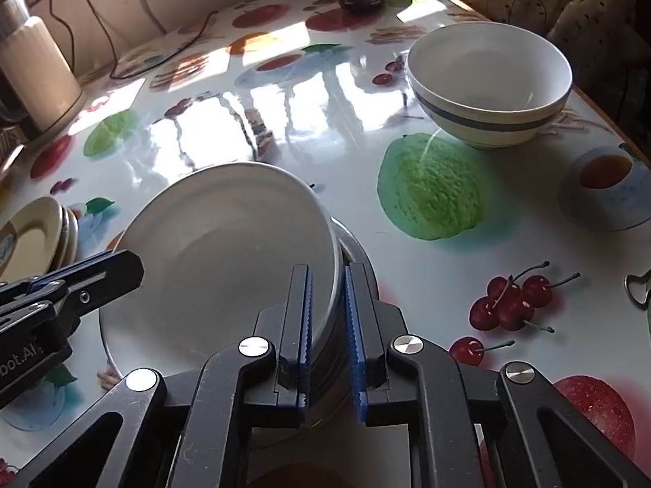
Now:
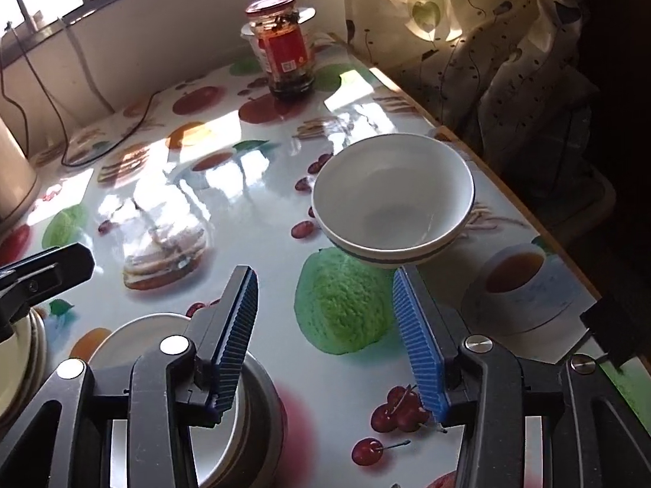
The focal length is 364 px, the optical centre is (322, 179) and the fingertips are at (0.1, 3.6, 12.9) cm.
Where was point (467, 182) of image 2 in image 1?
[564, 67]
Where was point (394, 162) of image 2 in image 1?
[486, 45]
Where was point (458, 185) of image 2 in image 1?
[554, 68]
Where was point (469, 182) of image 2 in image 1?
[566, 66]
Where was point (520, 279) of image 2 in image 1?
[611, 179]
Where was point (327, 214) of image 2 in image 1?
[425, 80]
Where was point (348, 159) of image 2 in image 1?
[439, 42]
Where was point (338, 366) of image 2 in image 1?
[429, 252]
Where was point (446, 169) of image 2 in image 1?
[540, 55]
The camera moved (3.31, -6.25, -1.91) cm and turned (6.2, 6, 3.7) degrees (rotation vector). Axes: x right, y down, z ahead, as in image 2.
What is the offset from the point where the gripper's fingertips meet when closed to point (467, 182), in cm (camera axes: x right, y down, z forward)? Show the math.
Match in image 1: (564, 67)
Lens distortion: too large to triangulate
Depth by eye ≈ 23.1 cm
Right of the camera ≈ 9.8 cm
Down from the camera ≈ 0.2 cm
Offset = (right, down, depth) - fingertips = (9.8, 0.2, 23.1) - (0.1, 3.6, 12.9) = (9.7, -3.4, 10.2) cm
Is that point where the fingertips would close? no
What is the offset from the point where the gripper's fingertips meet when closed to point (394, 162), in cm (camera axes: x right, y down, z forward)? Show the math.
Match in image 1: (486, 45)
Lens distortion: too large to triangulate
Depth by eye ≈ 27.4 cm
Right of the camera = (x - centre x) * depth / focal length = (394 - 322) * 27.4 / 364 = 5.4 cm
Down from the camera = (y - centre y) * depth / focal length = (162 - 179) * 27.4 / 364 = -1.3 cm
Offset = (right, down, depth) - fingertips = (5.4, -1.3, 27.4) - (0.1, 3.6, 12.9) = (5.3, -4.9, 14.5) cm
Is that point where the fingertips would close? no
